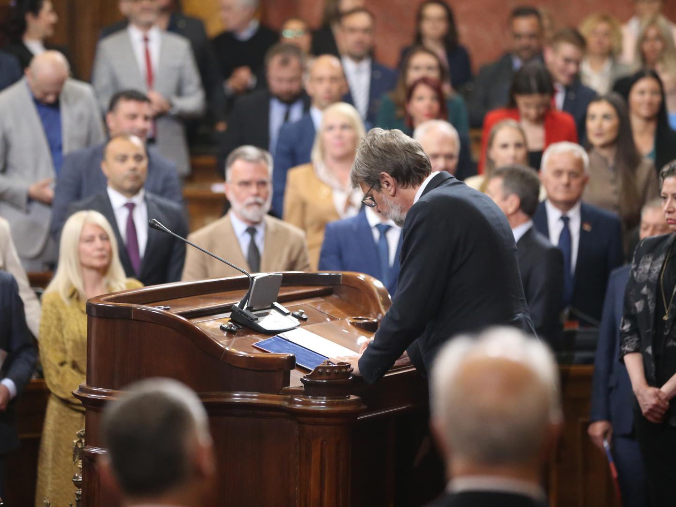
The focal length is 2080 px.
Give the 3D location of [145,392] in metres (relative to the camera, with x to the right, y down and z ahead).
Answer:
(-0.29, 0.21, 3.15)

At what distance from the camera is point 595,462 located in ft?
31.5

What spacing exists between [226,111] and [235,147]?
5.49 ft

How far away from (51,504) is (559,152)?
11.4ft

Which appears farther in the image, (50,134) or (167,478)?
(50,134)

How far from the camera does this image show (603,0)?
1866 centimetres

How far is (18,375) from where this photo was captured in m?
8.34

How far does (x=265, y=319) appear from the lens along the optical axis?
6.28 meters

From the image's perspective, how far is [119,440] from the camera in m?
3.08

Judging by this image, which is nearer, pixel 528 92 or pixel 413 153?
pixel 413 153

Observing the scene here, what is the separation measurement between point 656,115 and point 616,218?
6.05 feet

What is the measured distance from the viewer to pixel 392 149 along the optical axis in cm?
616

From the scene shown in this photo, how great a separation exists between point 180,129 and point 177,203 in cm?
281

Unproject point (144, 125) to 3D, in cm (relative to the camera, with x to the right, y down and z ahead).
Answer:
(-108, -72, 1161)

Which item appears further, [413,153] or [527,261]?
[527,261]

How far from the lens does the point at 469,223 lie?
5904mm

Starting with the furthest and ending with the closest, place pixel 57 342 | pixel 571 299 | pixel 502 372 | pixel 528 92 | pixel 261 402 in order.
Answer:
pixel 528 92 > pixel 571 299 > pixel 57 342 > pixel 261 402 > pixel 502 372

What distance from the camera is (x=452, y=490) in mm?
3093

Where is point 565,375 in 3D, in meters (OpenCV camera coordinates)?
(1.05, 0.56, 9.56)

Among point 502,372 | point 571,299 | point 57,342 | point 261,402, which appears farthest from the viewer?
point 571,299

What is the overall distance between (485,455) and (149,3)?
10831 mm

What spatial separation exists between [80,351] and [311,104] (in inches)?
187

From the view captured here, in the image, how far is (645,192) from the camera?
11311 millimetres
